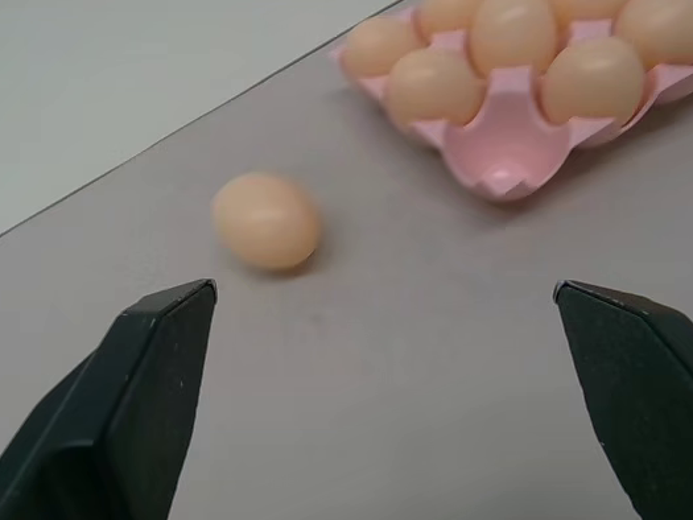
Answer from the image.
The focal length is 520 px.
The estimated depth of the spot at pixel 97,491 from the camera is 60mm.
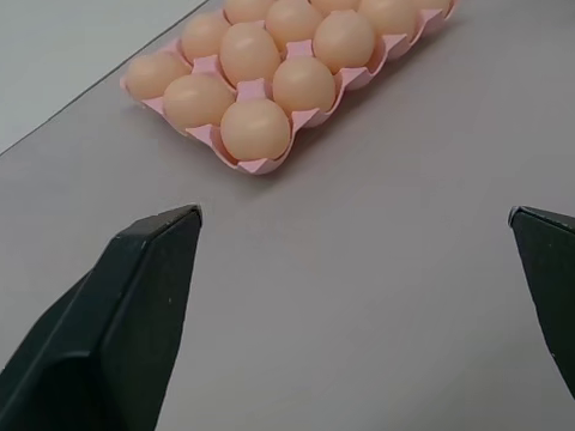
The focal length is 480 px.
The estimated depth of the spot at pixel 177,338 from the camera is 90mm.
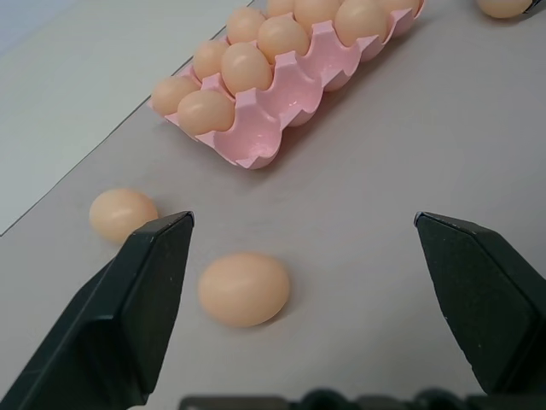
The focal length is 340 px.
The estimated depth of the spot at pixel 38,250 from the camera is 259mm.
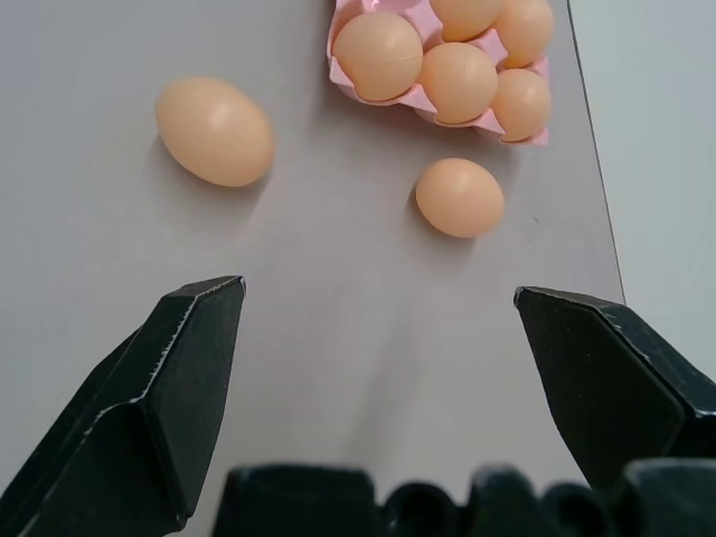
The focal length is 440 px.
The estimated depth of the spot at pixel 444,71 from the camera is 208mm.
